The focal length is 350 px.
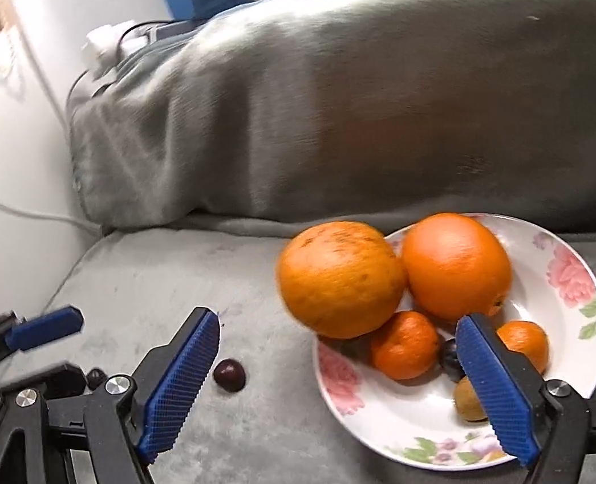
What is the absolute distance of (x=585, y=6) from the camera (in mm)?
109

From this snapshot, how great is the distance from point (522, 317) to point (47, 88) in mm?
637

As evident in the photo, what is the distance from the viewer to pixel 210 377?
9.87 inches

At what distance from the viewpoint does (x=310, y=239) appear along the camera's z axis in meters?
0.189

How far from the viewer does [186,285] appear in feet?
1.120

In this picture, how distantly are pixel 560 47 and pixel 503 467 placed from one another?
234 mm

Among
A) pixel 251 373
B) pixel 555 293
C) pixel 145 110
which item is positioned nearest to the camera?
pixel 555 293

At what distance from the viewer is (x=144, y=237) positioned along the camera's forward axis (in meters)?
0.448

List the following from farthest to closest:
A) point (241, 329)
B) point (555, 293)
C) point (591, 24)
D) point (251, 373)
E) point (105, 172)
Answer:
point (105, 172)
point (241, 329)
point (251, 373)
point (555, 293)
point (591, 24)

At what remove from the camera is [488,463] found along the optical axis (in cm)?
11.6

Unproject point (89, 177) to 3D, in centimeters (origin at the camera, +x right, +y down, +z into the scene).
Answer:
(-29.5, -8.5, 42.6)

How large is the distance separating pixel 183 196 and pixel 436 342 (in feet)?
0.985

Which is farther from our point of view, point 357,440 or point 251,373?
point 251,373

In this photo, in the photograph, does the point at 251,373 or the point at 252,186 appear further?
the point at 252,186

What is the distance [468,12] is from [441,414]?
0.745 ft

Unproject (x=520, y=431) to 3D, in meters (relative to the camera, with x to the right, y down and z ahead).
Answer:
(0.050, 0.045, 0.061)

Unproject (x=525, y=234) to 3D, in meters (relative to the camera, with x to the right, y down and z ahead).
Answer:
(0.152, -0.003, 0.200)

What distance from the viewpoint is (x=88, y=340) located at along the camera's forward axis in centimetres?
33.7

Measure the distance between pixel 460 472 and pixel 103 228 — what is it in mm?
538

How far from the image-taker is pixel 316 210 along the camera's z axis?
32.2cm

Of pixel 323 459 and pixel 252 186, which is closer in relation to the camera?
pixel 323 459

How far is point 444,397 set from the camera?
174 mm
